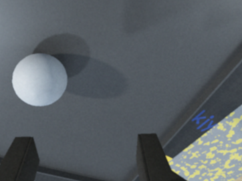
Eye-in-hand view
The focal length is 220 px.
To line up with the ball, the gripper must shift left.
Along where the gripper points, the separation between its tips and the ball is five centimetres.
